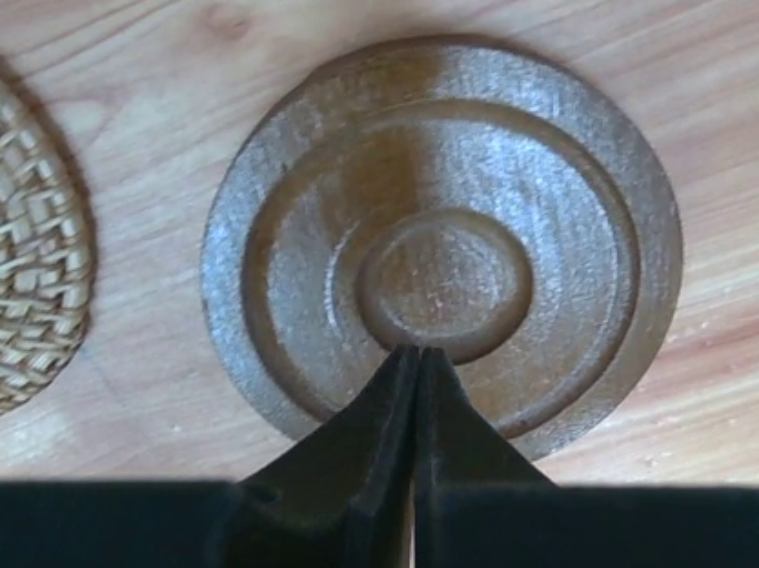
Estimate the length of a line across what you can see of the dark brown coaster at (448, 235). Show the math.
Real size ≈ 10.7 cm
Opposite edges: (209, 225), (680, 262)
Size in pixels = √((680 − 209)² + (262 − 225)²) = 472 px
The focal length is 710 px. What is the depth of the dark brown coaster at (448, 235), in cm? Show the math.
Depth = focal length × real size ÷ size in pixels = 710 × 10.7 ÷ 472 = 16.1 cm
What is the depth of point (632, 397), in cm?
19.2
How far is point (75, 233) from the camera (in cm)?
15.3
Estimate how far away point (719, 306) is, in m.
0.182
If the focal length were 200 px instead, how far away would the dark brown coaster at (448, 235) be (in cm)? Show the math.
Depth = focal length × real size ÷ size in pixels = 200 × 10.7 ÷ 472 = 4.5 cm
